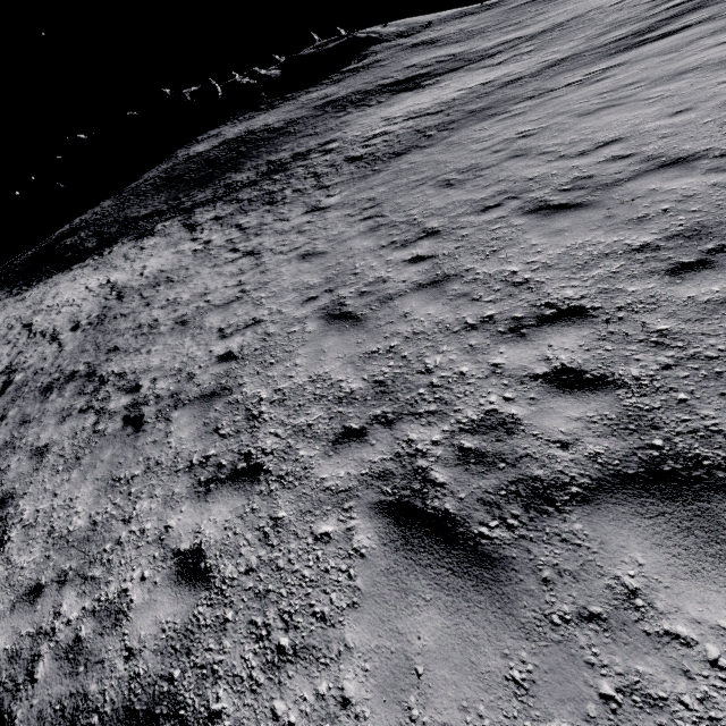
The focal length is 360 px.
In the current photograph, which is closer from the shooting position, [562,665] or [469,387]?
[562,665]

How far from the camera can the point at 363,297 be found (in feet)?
21.5

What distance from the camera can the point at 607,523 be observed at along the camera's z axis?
8.08ft

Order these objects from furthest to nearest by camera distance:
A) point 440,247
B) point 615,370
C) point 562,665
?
point 440,247
point 615,370
point 562,665

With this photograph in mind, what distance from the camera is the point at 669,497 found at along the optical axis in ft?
7.98

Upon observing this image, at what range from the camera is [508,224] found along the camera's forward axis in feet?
21.2

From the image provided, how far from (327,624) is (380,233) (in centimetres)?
805

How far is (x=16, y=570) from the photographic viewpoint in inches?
183

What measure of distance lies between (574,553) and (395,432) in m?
1.85

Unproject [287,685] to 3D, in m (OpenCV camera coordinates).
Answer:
(-0.52, 2.22, 2.50)

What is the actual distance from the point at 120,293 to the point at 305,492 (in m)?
16.7

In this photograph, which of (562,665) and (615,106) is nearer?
(562,665)

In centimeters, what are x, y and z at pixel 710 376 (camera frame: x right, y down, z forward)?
(282, 11, 294)

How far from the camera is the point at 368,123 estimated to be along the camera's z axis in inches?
968

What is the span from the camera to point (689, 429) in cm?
270

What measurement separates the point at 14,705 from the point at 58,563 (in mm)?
1466

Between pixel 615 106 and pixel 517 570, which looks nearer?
pixel 517 570

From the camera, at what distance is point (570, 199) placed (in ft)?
20.5

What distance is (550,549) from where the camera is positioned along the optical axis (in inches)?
97.7

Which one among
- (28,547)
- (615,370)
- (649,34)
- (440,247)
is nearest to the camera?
(615,370)

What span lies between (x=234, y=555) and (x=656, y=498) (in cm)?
351

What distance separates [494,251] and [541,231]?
2.52 ft

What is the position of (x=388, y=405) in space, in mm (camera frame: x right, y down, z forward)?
(294, 491, 4188)
